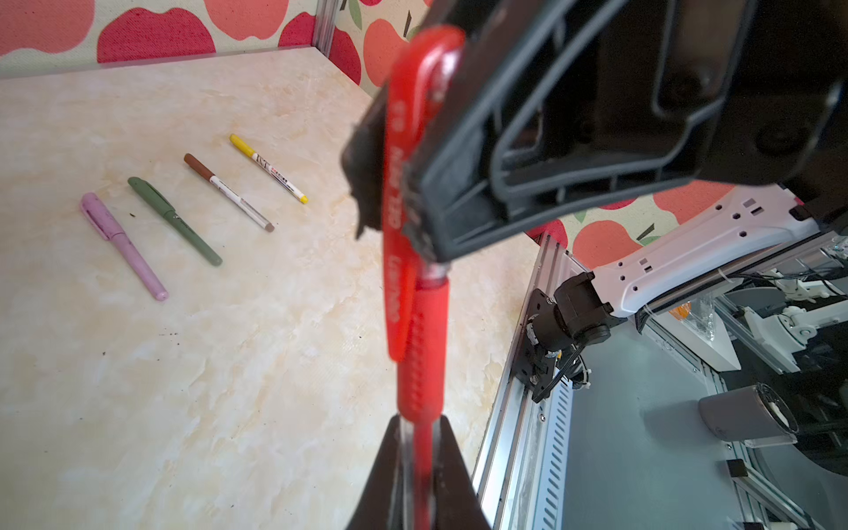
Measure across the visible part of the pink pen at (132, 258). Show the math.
Physical size ≈ 13.8 cm
Edge pixels: (83, 195), (164, 299)
Size in the image = sqrt((164 - 83)^2 + (299 - 195)^2) = 132 px
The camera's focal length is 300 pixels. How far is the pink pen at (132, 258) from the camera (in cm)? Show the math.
Distance from the camera = focal length * physical size / size in the image = 300 * 13.8 / 132 = 31.4 cm
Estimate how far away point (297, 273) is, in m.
0.39
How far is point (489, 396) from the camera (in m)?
0.42
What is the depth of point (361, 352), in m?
0.37
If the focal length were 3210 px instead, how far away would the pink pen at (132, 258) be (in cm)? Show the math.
Distance from the camera = focal length * physical size / size in the image = 3210 * 13.8 / 132 = 335.6 cm
